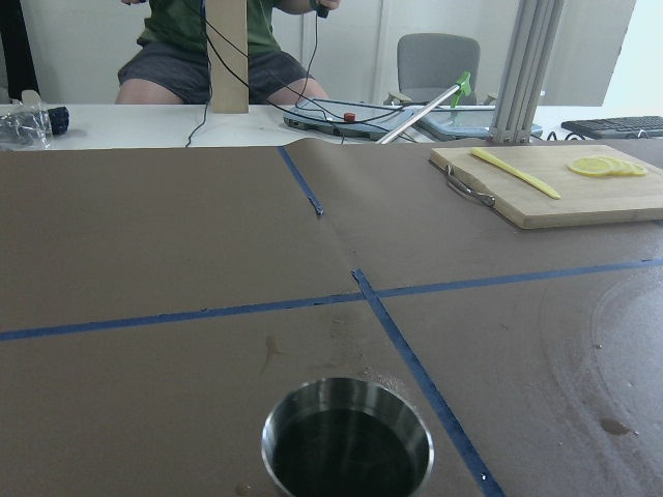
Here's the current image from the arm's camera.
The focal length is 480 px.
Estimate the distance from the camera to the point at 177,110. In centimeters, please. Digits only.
126.4
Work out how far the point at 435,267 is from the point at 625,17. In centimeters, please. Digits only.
246.3
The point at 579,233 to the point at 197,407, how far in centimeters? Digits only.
44.5
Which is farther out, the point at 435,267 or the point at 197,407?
point at 435,267
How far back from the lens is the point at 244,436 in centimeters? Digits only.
27.2
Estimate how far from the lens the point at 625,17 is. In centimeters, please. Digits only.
223.9
